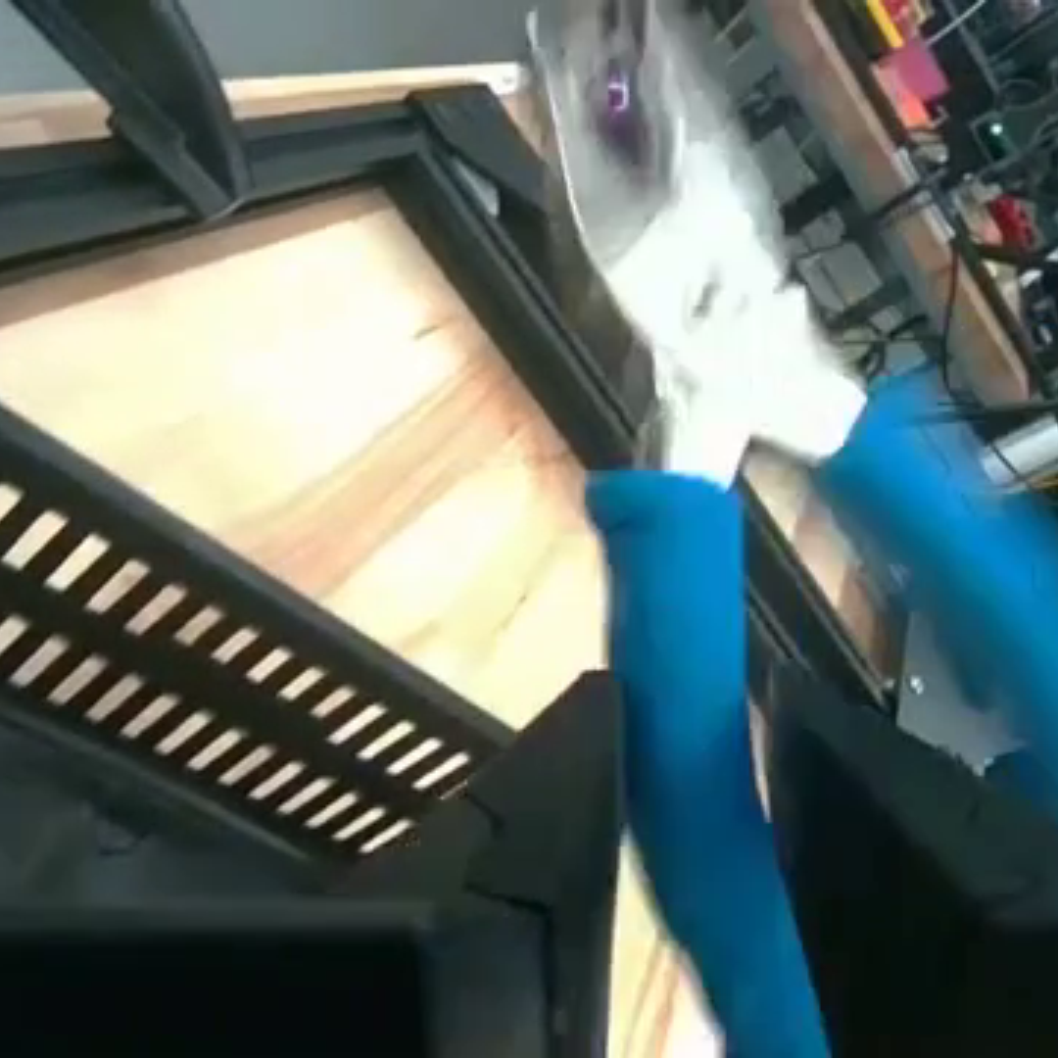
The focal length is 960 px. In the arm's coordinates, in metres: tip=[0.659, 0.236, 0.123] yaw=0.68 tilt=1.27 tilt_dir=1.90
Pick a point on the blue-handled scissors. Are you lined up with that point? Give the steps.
Blue-handled scissors: at (683, 739)
Where the gripper would land if lowered straight down: (168, 960)
Offset right in the image ≈ -0.005 m, after correcting for the viewing angle (in raw pixels, the point is right of the landing spot)
Offset up in the image ≈ -0.006 m, after correcting for the viewing angle (in raw pixels, the point is above the landing spot)
Image right, in the arm's axes = (cos(yaw), sin(yaw)) = (cos(0.68), sin(0.68)) = (0.778, 0.629)
Image up, in the arm's axes = (-sin(yaw), cos(yaw)) = (-0.629, 0.778)
Move = offset right × image right + offset up × image up = -0.005 × (0.778, 0.629) + (-0.006) × (-0.629, 0.778) = (0.000, -0.008) m
Goal = tip + move = (0.659, 0.236) + (0.000, -0.008) = (0.659, 0.228) m
Length of the move = √(0.000² + (-0.008)²) = 0.008 m
Lined up (within 0.02 m)? 0.008 < 0.02, so yes
